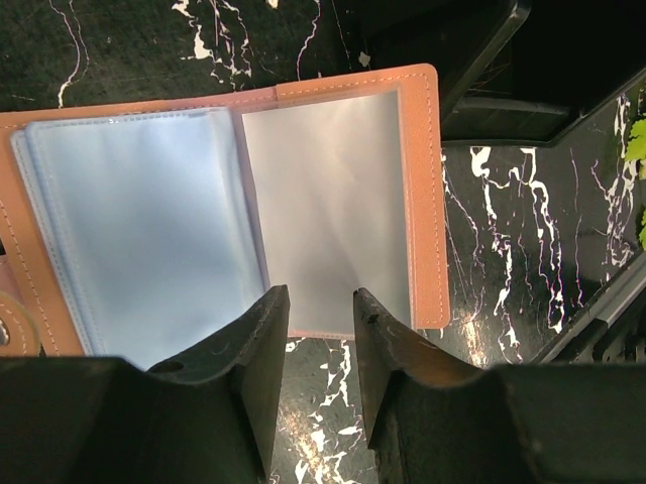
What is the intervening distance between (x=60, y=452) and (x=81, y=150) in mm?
119

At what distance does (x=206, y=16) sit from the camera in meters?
0.144

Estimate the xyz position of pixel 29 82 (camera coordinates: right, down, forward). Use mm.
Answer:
(-92, -51, 121)

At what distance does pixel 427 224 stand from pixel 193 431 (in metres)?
0.125

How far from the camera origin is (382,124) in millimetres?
145

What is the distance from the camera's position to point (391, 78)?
0.140m

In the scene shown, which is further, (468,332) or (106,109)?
(468,332)

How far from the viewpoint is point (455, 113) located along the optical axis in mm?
164

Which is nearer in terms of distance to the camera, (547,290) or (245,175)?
(245,175)

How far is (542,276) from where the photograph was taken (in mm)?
303

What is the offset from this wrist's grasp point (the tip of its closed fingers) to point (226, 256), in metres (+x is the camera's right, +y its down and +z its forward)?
(-0.037, -0.015, 0.007)

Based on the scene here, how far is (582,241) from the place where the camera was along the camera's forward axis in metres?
0.328

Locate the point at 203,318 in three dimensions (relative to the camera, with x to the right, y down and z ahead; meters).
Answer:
(-0.048, 0.029, 0.155)

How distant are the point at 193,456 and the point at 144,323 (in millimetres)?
107

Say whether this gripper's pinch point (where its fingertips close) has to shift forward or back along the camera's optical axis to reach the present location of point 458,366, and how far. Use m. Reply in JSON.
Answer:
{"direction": "back", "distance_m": 0.072}

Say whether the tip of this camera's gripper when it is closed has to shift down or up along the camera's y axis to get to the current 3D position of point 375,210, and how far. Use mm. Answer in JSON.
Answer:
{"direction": "up", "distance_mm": 33}

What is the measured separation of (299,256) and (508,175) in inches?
6.55

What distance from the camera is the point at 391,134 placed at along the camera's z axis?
0.478 ft

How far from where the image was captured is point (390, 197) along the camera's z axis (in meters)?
0.154

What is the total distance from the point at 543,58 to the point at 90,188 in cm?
24.2

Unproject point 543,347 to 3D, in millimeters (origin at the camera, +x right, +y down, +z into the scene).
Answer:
(182, 85, 324)

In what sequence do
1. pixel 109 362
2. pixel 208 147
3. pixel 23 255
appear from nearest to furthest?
1. pixel 109 362
2. pixel 23 255
3. pixel 208 147

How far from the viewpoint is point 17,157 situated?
11.7 cm

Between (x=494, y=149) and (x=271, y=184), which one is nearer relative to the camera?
(x=271, y=184)

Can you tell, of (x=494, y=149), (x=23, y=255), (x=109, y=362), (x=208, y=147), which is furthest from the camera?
(x=494, y=149)

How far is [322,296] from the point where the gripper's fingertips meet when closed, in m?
0.025

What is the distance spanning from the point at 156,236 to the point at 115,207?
0.055 ft
